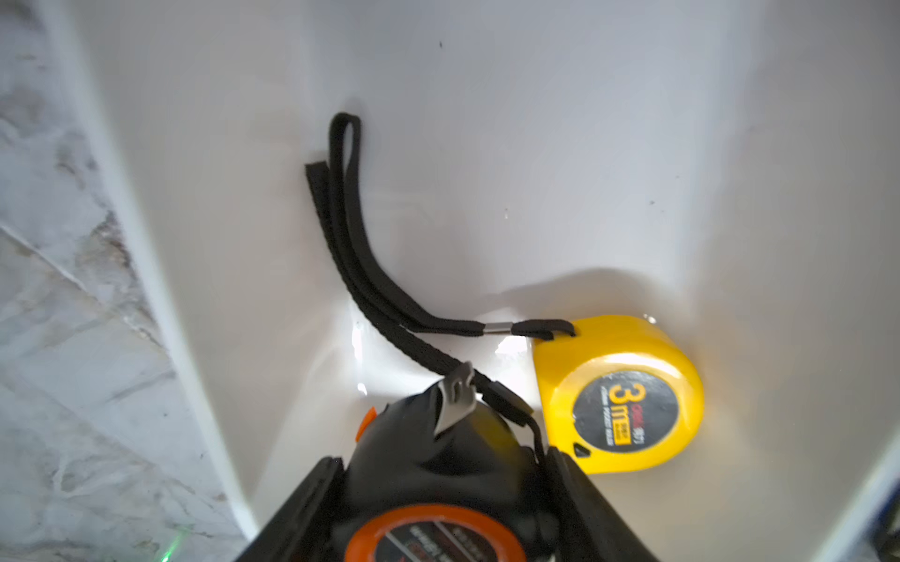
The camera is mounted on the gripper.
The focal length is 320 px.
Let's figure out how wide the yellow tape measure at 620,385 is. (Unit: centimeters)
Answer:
It's about 5.3 centimeters across.
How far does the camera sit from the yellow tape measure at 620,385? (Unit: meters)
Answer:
I'd estimate 0.109 meters.
